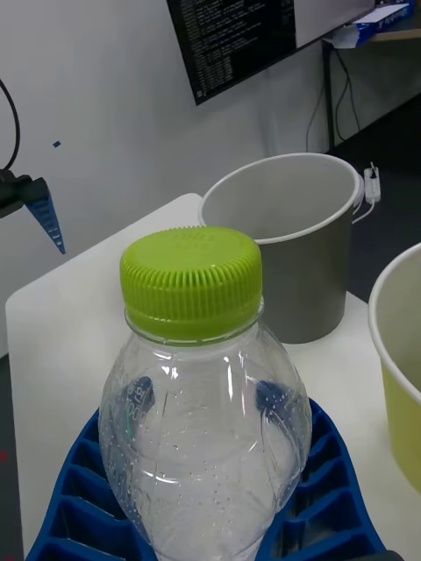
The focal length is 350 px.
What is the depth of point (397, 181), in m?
1.971
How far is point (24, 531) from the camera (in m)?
0.457
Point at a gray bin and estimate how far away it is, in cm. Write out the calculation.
Location: (302, 221)
Endpoints: (255, 163), (345, 297)
Span in the image = √((345 − 255)² + (297 − 163)²) = 161 px
Real span ≈ 24.2 cm
Depth = focal length × real span ÷ span in the image = 350 × 24.2 ÷ 161 = 52.6 cm
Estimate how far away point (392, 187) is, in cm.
194.6
